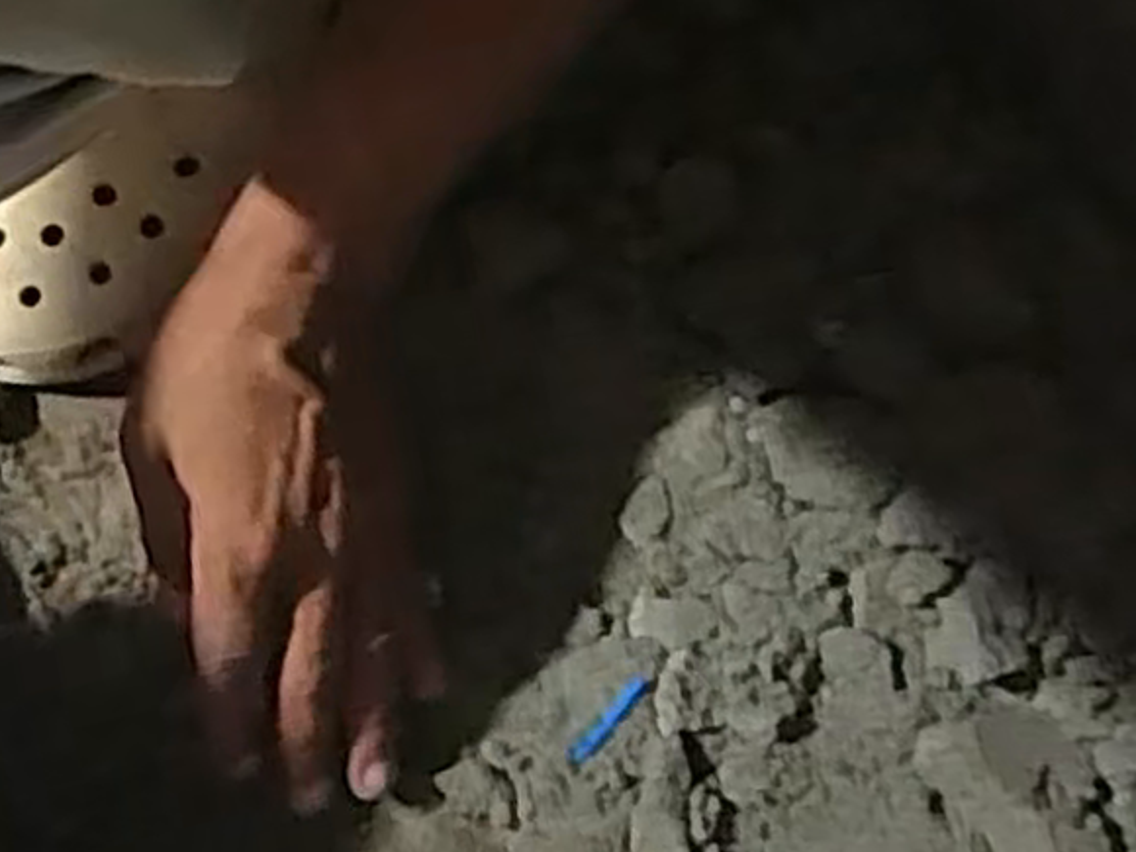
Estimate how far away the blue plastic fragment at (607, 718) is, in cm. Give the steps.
Opposite edges: (651, 675), (570, 765)
Actual size ≈ 4.0 cm
Size in pixels = √((651 − 570)² + (765 − 675)²) = 121 px
Focal length ≈ 1490 px
Depth = focal length × actual size / size in pixels = 1490 × 4.0 / 121 = 49.3 cm
